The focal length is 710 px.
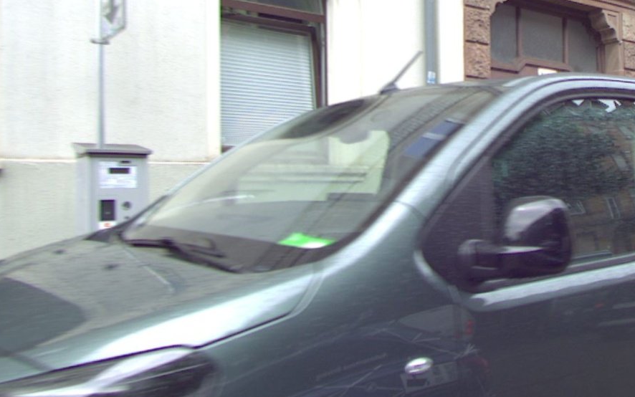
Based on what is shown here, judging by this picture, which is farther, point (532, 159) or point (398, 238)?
point (398, 238)

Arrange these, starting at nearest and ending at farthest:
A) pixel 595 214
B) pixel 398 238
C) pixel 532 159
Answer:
pixel 532 159
pixel 595 214
pixel 398 238

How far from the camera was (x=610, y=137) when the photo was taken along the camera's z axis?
7.45 feet

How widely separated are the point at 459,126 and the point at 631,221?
37.1 inches

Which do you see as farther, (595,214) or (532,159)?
(595,214)

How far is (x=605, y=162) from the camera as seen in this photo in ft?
8.76

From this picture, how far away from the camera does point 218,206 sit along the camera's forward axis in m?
3.12

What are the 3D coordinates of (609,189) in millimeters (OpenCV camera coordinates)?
(1169, -34, 2713)

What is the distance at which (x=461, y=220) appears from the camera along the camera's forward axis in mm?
3386

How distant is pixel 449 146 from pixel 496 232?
1285 millimetres

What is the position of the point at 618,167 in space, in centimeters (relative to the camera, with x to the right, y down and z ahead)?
(101, -10, 226)

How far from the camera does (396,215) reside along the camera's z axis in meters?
3.76

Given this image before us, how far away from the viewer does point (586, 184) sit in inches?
96.0

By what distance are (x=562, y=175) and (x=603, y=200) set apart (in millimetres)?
413

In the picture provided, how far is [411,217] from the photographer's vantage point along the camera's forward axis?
3.77 m

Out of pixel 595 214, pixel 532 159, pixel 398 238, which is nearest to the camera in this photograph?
pixel 532 159

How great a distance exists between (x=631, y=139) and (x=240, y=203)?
1.63 m

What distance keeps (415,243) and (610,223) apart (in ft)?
3.46

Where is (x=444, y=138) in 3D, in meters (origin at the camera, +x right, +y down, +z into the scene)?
(0.37, -0.17, 2.02)

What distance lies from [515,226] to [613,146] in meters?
0.47

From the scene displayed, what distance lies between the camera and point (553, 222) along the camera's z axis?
2.69 m

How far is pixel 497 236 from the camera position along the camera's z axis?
309 centimetres
